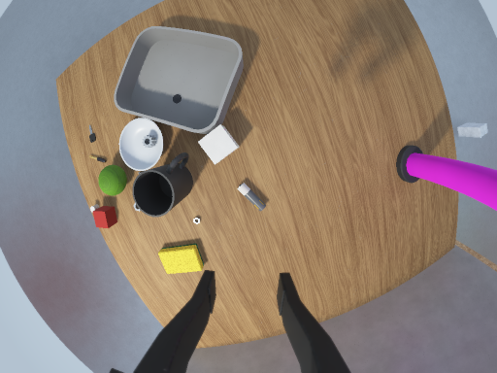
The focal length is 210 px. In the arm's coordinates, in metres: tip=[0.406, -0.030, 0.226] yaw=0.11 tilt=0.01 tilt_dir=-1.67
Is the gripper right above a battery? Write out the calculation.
Battery: pixel (251, 196)
Going straight down, the gripper lands at: (249, 193)
Offset right in the image ≈ 0.004 m
Offset up in the image ≈ -0.006 m
Image right, in the arm's axes = (cos(yaw), sin(yaw)) = (cos(0.11), sin(0.11)) = (0.994, 0.110)
Image up, in the arm's axes = (-sin(yaw), cos(yaw)) = (-0.110, 0.994)
Move = offset right × image right + offset up × image up = 0.004 × (0.994, 0.110) + (-0.006) × (-0.110, 0.994) = (0.005, -0.006) m
New position = tip + move = (0.406, -0.030) + (0.005, -0.006) = (0.411, -0.036) m
Distance to move = √(0.005² + (-0.006)²) = 0.008 m
Lined up (within 0.02 m)? 0.008 < 0.02, so yes
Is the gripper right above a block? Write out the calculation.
Block: pixel (218, 144)
Going straight down, the gripper lands at: (249, 193)
Offset right in the image ≈ -0.056 m
Offset up in the image ≈ 0.094 m
Image right, in the arm's axes = (cos(yaw), sin(yaw)) = (cos(0.11), sin(0.11)) = (0.994, 0.110)
Image up, in the arm's axes = (-sin(yaw), cos(yaw)) = (-0.110, 0.994)
Move = offset right × image right + offset up × image up = -0.056 × (0.994, 0.110) + 0.094 × (-0.110, 0.994) = (-0.066, 0.087) m
New position = tip + move = (0.406, -0.030) + (-0.066, 0.087) = (0.340, 0.057) m
Distance to move = √((-0.066)² + 0.087²) = 0.109 m
Lined up (within 0.02 m)? 0.109 ≥ 0.02, so no
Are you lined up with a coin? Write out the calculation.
Coin: pixel (177, 98)
Going straight down, the gripper lands at: (249, 193)
Offset right in the image ≈ -0.151 m
Offset up in the image ≈ 0.187 m
Image right, in the arm's axes = (cos(yaw), sin(yaw)) = (cos(0.11), sin(0.11)) = (0.994, 0.110)
Image up, in the arm's axes = (-sin(yaw), cos(yaw)) = (-0.110, 0.994)
Move = offset right × image right + offset up × image up = -0.151 × (0.994, 0.110) + 0.187 × (-0.110, 0.994) = (-0.171, 0.169) m
New position = tip + move = (0.406, -0.030) + (-0.171, 0.169) = (0.235, 0.139) m
Distance to move = √((-0.171)² + 0.169²) = 0.240 m
Lined up (within 0.02 m)? 0.240 ≥ 0.02, so no
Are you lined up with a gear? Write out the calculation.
Gear: pixel (147, 141)
Going straight down, the gripper lands at: (249, 193)
Offset right in the image ≈ -0.213 m
Offset up in the image ≈ 0.101 m
Image right, in the arm's axes = (cos(yaw), sin(yaw)) = (cos(0.11), sin(0.11)) = (0.994, 0.110)
Image up, in the arm's axes = (-sin(yaw), cos(yaw)) = (-0.110, 0.994)
Move = offset right × image right + offset up × image up = -0.213 × (0.994, 0.110) + 0.101 × (-0.110, 0.994) = (-0.223, 0.077) m
New position = tip + move = (0.406, -0.030) + (-0.223, 0.077) = (0.183, 0.047) m
Distance to move = √((-0.223)² + 0.077²) = 0.236 m
Lined up (within 0.02 m)? 0.236 ≥ 0.02, so no
